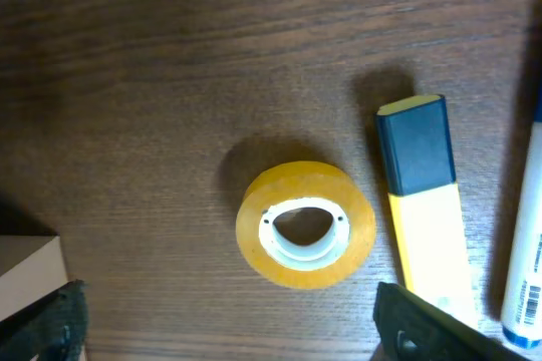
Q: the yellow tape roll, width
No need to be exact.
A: Close to 56 millimeters.
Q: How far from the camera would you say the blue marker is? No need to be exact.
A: Its depth is about 136 millimeters.
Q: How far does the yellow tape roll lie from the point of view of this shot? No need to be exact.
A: Around 129 millimeters.
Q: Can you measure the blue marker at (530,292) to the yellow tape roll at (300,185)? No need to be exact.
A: Straight line: 109 millimeters.
